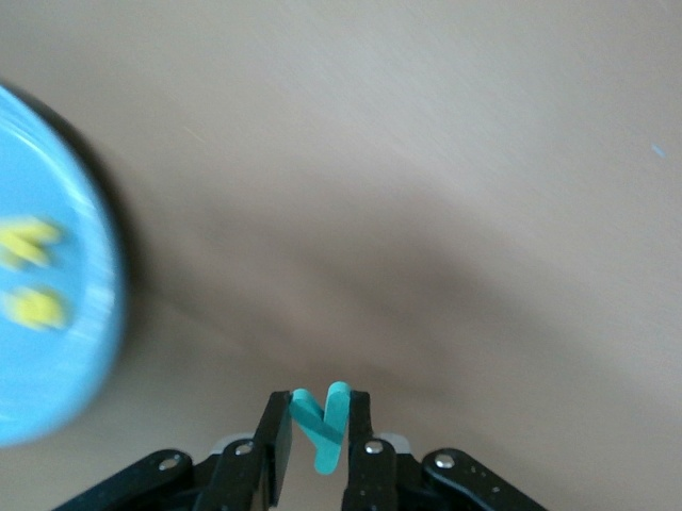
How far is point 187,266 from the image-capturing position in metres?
0.212

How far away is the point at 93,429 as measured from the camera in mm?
243

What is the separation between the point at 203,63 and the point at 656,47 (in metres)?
0.193

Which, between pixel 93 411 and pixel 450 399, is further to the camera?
pixel 93 411

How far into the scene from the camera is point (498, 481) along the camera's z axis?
10.1 cm

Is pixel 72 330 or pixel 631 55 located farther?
pixel 72 330

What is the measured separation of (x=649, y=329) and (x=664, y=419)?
0.157 ft

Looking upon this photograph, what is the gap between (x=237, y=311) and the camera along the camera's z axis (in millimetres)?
214

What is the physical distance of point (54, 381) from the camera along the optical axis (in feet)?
0.732

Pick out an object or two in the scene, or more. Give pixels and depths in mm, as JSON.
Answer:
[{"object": "blue plate", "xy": [64, 351], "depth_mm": 222}]

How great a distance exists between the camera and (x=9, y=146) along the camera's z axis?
0.661 ft

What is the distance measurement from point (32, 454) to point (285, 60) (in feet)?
0.906

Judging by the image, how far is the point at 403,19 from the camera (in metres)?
0.175

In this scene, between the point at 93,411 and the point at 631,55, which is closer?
the point at 631,55

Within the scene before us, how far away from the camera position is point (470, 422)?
0.212 metres

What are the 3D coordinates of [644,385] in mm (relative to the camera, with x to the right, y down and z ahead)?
(144, 60, 196)

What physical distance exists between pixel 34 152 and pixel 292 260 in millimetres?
136

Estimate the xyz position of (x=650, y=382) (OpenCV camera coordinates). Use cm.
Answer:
(14.6, 5.9, 19.5)
